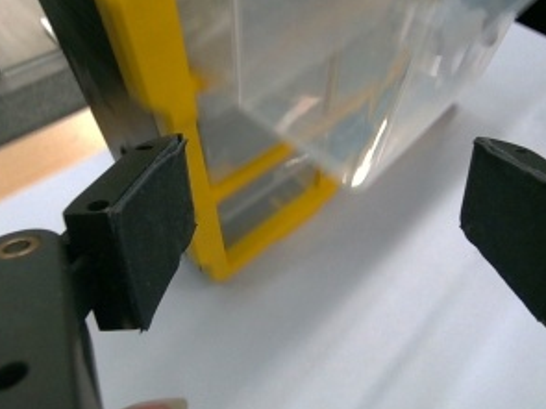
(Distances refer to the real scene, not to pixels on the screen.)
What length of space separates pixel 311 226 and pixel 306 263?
0.04 meters

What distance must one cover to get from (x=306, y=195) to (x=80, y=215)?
0.32 metres

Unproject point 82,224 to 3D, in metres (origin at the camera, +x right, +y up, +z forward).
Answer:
(-0.035, -0.004, 0.077)

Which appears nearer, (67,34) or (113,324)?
(113,324)

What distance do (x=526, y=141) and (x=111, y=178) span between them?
52.5 cm

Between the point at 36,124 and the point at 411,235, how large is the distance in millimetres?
1482

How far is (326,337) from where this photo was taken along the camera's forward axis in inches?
13.26

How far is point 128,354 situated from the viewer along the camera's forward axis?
1.087 ft

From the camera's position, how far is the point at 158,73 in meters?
0.18

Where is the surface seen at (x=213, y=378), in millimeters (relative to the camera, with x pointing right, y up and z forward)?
(-46, -136, 319)

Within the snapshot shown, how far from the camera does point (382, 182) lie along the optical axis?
43.4 cm

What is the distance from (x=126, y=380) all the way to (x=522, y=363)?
0.32 m

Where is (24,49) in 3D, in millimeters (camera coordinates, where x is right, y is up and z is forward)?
(-1027, 648, 1740)

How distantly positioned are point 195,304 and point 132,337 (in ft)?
0.18

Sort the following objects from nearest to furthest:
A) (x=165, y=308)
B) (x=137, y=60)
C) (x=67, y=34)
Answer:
(x=137, y=60), (x=67, y=34), (x=165, y=308)

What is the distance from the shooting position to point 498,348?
32.7cm

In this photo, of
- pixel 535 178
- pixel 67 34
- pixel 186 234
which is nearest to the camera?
pixel 535 178

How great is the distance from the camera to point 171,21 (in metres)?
0.17

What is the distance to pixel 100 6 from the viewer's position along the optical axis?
15.7 cm

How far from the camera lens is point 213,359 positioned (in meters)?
0.33

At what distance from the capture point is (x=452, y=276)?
366 mm

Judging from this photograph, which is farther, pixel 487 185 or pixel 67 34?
pixel 67 34

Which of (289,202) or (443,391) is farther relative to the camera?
(289,202)
